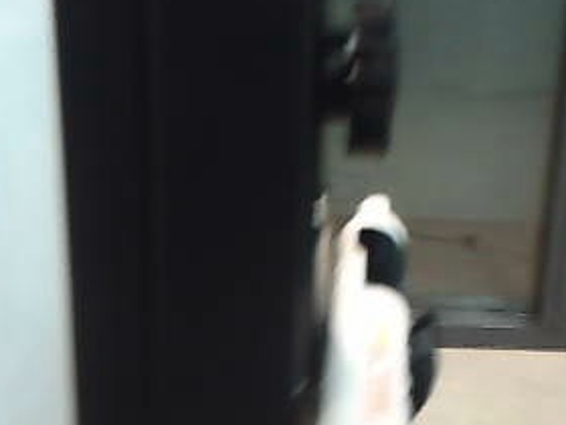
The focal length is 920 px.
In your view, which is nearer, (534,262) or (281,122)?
(281,122)

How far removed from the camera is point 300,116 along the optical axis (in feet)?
0.40

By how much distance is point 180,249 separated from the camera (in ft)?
0.42

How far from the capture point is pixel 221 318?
0.430 ft

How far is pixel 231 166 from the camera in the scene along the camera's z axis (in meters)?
0.12

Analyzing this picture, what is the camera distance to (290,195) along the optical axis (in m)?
0.12

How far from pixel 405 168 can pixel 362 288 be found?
166.0cm

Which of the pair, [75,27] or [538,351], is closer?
[75,27]

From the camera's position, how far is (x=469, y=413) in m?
1.65

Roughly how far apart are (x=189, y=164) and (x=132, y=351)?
2.9cm

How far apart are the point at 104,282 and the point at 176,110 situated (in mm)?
28

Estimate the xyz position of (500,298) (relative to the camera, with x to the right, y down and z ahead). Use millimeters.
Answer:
(456, 182, 1899)

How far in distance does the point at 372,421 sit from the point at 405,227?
5.714 ft

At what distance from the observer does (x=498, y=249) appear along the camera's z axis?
185.6 centimetres

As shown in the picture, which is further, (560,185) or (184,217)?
(560,185)

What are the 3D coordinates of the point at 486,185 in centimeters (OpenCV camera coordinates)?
(40.4, -5.5, 180.3)

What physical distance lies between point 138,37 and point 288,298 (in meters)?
0.04

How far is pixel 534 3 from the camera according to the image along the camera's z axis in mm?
1653

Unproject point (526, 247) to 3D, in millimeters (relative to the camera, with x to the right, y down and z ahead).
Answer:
(500, 73, 1847)

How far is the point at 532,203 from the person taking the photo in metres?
1.81

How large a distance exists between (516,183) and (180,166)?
1738 millimetres
